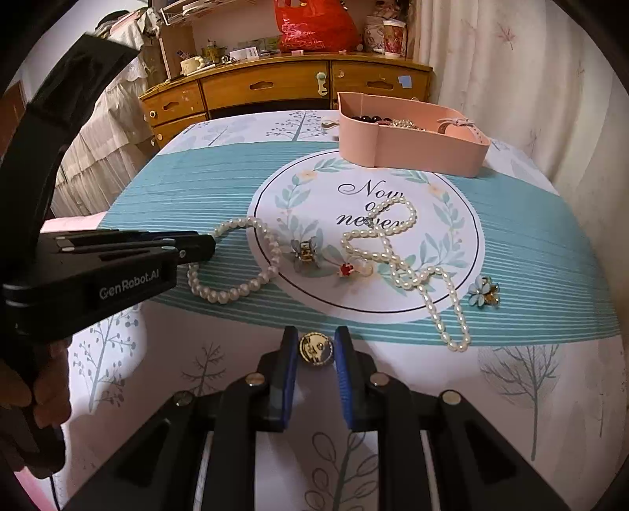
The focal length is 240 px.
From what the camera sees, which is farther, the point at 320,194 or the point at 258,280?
the point at 320,194

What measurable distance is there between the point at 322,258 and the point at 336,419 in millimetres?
101

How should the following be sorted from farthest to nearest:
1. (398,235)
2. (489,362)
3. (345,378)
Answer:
(398,235), (489,362), (345,378)

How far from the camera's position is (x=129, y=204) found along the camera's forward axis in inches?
8.84

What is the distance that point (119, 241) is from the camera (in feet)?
0.391

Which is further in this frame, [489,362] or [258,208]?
[258,208]

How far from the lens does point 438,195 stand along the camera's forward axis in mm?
197

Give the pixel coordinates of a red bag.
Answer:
(314, 23)

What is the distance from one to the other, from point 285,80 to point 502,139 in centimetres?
69.4

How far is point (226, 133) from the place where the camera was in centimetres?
30.4

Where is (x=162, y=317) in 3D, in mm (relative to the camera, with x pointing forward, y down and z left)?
(140, 32, 106)

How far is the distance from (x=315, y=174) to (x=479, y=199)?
0.168m

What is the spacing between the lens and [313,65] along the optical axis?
579 mm

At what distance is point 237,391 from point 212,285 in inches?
4.00

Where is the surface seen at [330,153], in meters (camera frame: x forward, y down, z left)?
(0.242, -0.129, -0.016)

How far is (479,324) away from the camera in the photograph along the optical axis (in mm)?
126

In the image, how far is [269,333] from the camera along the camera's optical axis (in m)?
0.133

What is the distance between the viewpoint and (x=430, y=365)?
116mm
